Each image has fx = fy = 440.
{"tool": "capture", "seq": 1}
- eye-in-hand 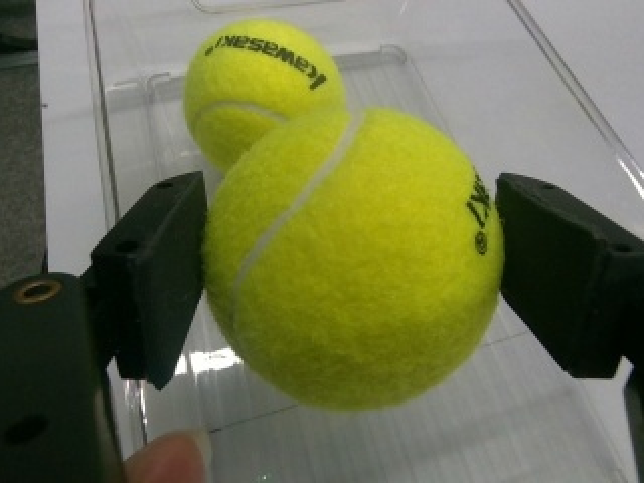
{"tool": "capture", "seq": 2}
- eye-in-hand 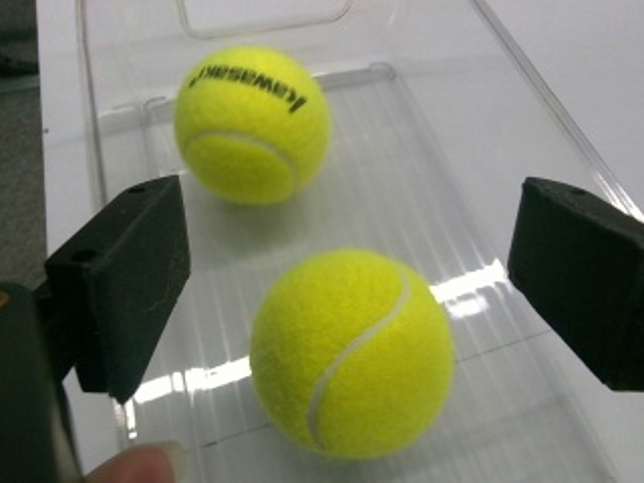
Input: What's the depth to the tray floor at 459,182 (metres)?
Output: 0.221
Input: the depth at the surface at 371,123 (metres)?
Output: 0.237
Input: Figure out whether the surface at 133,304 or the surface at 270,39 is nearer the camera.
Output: surface at 133,304
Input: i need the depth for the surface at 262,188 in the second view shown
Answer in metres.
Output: 0.177
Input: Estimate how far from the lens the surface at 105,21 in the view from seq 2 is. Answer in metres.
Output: 0.271
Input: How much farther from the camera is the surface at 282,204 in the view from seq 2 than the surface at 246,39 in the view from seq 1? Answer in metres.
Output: 0.047
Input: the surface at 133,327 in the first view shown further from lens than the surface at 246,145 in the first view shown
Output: No.
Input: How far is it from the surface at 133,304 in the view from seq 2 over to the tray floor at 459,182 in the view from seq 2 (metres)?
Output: 0.181
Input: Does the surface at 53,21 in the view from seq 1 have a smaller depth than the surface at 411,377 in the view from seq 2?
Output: No.
